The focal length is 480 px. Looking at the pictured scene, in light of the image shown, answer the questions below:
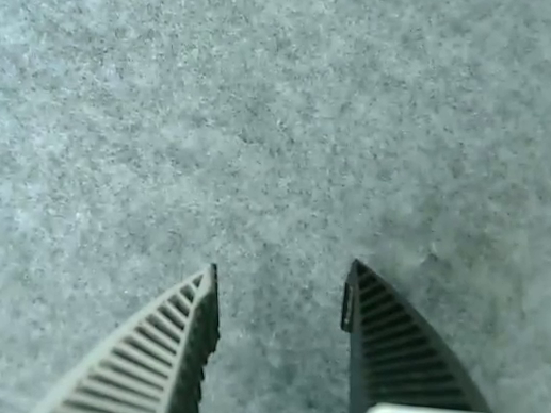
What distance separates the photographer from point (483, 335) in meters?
0.16

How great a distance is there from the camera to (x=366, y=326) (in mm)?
106

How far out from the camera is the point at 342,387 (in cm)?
15.3

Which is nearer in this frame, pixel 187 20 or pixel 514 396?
pixel 514 396

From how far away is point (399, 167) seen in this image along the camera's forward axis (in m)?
0.18

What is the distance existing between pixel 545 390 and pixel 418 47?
0.13 metres

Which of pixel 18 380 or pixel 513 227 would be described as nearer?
pixel 18 380

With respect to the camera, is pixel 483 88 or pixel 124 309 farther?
pixel 483 88

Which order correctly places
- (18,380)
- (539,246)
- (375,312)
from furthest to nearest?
(539,246), (18,380), (375,312)

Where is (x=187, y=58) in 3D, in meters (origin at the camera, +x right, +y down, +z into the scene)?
(-0.033, -0.056, 0.181)

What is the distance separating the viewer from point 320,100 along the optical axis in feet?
0.59

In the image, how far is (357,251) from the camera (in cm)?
16.6

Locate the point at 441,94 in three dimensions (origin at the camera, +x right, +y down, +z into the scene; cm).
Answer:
(6.3, -4.3, 18.6)

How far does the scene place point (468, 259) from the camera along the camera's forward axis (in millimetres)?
168

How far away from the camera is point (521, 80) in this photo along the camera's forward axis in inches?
7.48

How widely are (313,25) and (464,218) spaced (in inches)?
3.67

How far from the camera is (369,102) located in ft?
0.60

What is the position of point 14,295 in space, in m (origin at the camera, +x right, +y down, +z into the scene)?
(-0.083, 0.028, 0.152)

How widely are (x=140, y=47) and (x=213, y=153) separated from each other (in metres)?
0.05

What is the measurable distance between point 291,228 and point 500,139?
8.7cm

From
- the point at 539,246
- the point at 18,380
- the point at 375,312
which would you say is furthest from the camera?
the point at 539,246

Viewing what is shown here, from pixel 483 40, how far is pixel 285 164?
0.10m

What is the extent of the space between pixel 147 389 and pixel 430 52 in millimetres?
162
